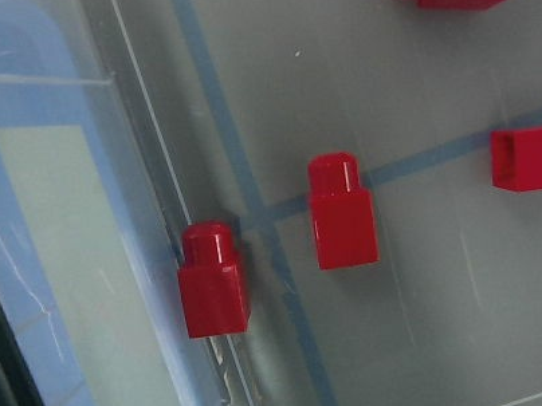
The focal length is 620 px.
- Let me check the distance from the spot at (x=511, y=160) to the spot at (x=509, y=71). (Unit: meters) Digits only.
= 0.052
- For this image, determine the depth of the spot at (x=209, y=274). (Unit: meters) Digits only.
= 0.303
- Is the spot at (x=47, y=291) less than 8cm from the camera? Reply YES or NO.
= NO.
